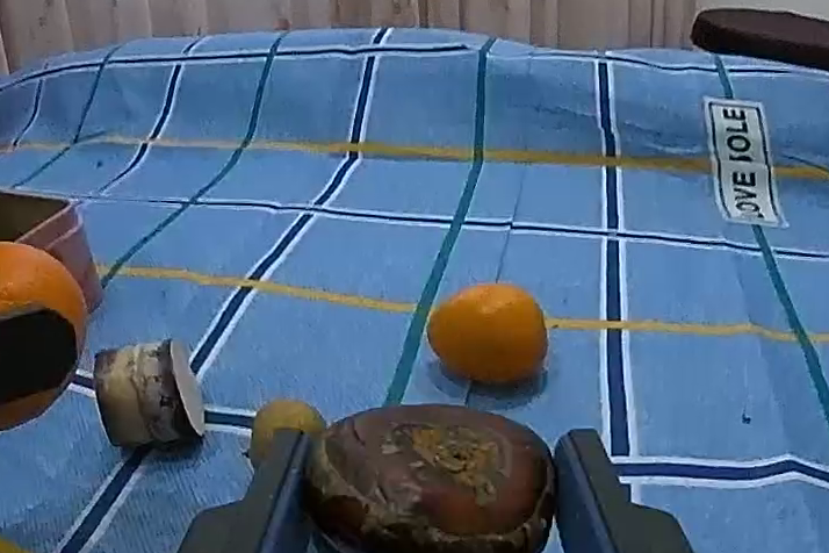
[request] Does the small orange located at 489,332 measure wider than 2.6 inches? Reply YES or NO.
[reply] NO
[request] On the screen, to get to the small orange located at 489,332, which vertical direction does the flat dark brown fruit located at 429,498 need to take?
[reply] Up
[request] For the small orange located at 489,332 to reach the flat dark brown fruit located at 429,498, which depth direction relative to the camera is needed: farther or closer?
[reply] Closer
